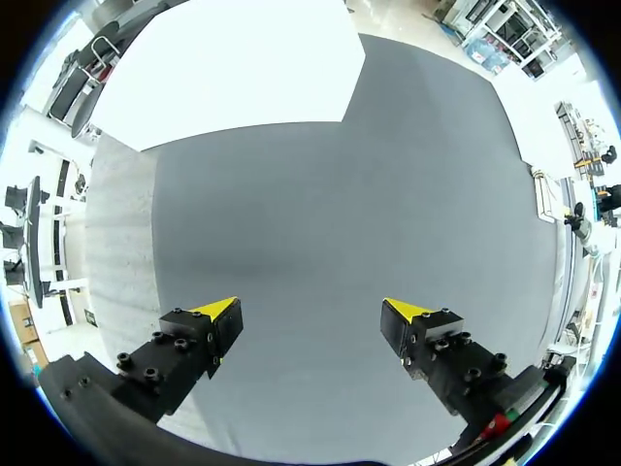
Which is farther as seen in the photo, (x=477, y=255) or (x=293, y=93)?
(x=477, y=255)

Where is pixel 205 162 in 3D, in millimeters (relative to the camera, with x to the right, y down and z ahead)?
(-163, -106, 277)

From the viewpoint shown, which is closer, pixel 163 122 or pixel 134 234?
pixel 163 122

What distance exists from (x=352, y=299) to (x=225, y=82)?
0.325 metres

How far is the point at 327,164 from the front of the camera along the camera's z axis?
286 mm

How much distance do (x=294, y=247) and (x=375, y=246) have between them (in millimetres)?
116

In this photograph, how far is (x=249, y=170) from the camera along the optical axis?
280 mm

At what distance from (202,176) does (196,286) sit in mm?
168

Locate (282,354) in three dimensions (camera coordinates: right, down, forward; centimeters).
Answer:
(-4.1, 18.6, 26.7)

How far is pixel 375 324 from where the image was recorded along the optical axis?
27.7 centimetres

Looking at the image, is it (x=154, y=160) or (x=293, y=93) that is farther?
(x=154, y=160)

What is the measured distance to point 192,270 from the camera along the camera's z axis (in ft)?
0.878

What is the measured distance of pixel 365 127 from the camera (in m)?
0.294

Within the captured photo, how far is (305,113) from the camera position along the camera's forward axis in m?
0.261

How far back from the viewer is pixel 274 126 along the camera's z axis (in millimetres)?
285

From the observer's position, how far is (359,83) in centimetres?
30.0

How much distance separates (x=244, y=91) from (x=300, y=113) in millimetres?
92
